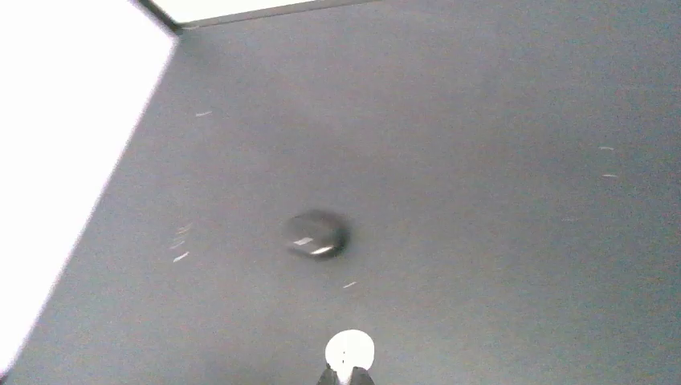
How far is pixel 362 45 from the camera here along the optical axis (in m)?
0.432

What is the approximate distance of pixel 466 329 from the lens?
0.271m

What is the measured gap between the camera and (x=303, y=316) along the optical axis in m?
0.339

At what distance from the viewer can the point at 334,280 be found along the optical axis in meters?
0.338

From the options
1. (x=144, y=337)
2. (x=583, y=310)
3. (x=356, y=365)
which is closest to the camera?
(x=356, y=365)

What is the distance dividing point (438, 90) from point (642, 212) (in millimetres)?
200

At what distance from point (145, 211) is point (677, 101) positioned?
60.9 centimetres

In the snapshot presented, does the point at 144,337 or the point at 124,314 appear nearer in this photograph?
the point at 144,337

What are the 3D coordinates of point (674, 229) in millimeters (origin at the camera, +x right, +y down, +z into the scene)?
(231, 25, 235)

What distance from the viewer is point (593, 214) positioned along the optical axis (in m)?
0.259

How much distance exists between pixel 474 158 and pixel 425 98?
0.291ft

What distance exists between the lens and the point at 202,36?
2.056 feet

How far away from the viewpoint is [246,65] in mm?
530

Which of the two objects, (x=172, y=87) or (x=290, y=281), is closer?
(x=290, y=281)

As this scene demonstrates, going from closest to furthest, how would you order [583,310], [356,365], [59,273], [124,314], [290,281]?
1. [356,365]
2. [583,310]
3. [290,281]
4. [124,314]
5. [59,273]

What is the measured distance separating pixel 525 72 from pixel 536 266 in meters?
0.181

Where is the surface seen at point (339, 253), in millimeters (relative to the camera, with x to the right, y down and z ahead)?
(3, 60, 345)

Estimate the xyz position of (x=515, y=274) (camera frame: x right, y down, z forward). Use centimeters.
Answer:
(14.0, 6.3, 26.9)

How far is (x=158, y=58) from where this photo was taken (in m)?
0.719

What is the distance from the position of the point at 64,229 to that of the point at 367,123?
592 mm

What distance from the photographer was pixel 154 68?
716 millimetres

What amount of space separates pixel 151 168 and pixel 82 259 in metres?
0.185

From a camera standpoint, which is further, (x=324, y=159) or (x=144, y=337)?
(x=144, y=337)
